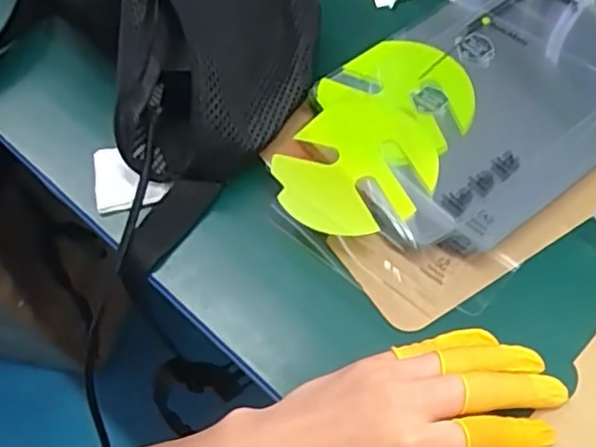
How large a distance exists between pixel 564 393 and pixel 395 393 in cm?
9.6

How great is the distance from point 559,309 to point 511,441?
0.091 meters

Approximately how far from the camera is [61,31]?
1.668 ft

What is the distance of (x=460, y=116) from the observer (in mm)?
396

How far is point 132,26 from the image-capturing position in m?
0.415

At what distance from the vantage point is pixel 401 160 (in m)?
0.381

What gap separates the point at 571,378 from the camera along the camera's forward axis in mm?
312

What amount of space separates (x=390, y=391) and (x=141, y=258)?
18.8 cm

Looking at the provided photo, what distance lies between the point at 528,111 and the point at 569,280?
110 millimetres

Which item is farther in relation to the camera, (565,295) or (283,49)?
(283,49)

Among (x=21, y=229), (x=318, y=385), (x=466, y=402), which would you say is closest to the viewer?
(x=466, y=402)

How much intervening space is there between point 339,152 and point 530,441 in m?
0.202

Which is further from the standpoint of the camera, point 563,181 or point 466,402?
point 563,181

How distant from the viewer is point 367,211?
0.364 meters

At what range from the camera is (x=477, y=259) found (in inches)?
13.56

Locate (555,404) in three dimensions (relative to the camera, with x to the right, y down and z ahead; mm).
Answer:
(131, 92, 299)

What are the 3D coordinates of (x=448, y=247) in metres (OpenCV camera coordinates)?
(0.085, 0.014, 0.346)

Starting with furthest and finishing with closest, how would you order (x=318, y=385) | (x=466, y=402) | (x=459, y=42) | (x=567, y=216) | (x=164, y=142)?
(x=164, y=142), (x=459, y=42), (x=567, y=216), (x=318, y=385), (x=466, y=402)

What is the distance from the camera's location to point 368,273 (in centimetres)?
36.2

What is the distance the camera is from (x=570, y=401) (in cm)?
30.5

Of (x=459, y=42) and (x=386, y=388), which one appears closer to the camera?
(x=386, y=388)

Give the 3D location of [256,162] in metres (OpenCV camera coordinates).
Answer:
(-0.023, -0.037, 0.418)

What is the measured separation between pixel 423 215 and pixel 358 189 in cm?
4.3
